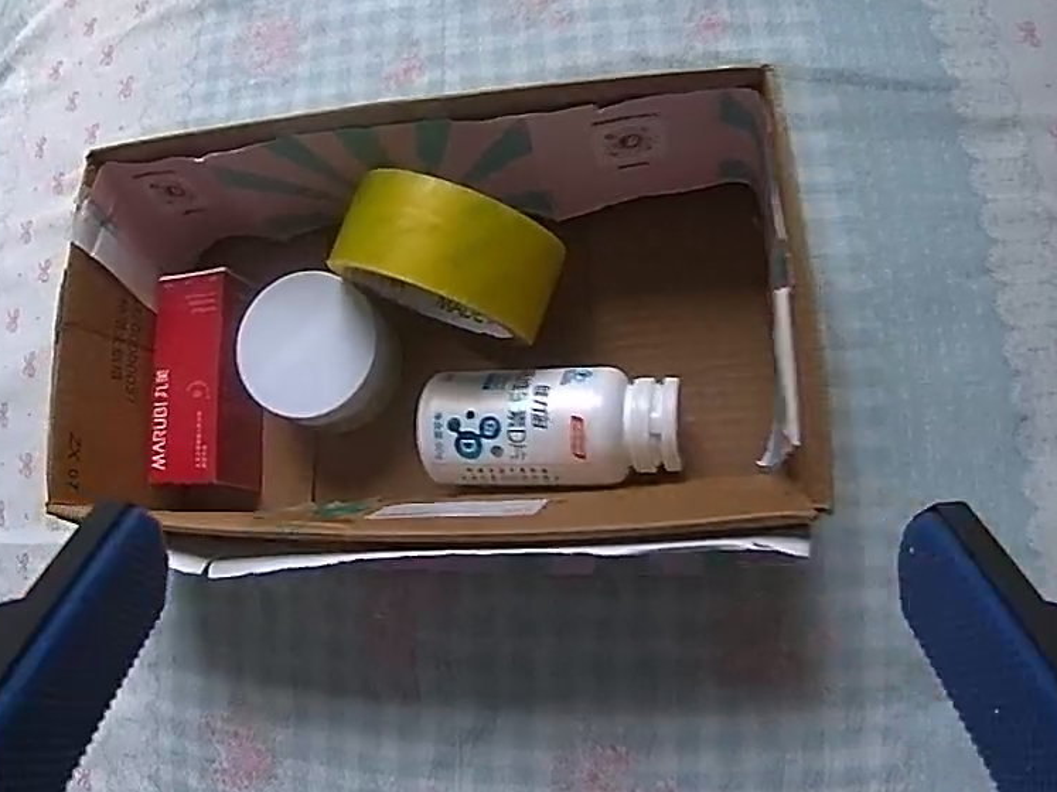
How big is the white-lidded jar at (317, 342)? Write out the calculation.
Physical size ≈ 7.1 cm
Opposite edges: (317, 272), (317, 427)
Apparent size = 427 - 272 = 155 px
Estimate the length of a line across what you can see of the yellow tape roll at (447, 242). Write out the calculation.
Physical size ≈ 9.1 cm
Opposite edges: (345, 211), (554, 293)
Apparent size = √((554 - 345)² + (293 - 211)²) = 225 px
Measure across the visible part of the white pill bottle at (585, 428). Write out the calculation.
Physical size ≈ 10.7 cm
Opposite edges: (416, 433), (681, 426)
Apparent size = √((681 - 416)² + (433 - 426)²) = 265 px
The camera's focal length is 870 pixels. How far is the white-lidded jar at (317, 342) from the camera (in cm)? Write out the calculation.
Distance = focal length · physical size / apparent size = 870 · 7.1 / 155 = 39.9 cm
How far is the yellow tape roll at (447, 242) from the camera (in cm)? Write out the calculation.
Distance = focal length · physical size / apparent size = 870 · 9.1 / 225 = 35.2 cm
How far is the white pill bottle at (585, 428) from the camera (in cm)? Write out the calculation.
Distance = focal length · physical size / apparent size = 870 · 10.7 / 265 = 35.1 cm
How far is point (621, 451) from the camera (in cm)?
33.6
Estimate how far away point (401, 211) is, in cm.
33.5
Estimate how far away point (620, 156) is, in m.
0.364
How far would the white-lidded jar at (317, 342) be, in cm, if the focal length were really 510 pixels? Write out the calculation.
Distance = focal length · physical size / apparent size = 510 · 7.1 / 155 = 23.4 cm
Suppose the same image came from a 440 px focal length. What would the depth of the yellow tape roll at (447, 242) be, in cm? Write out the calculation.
Distance = focal length · physical size / apparent size = 440 · 9.1 / 225 = 17.8 cm
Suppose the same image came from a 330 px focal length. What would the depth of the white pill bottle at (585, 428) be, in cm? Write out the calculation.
Distance = focal length · physical size / apparent size = 330 · 10.7 / 265 = 13.3 cm
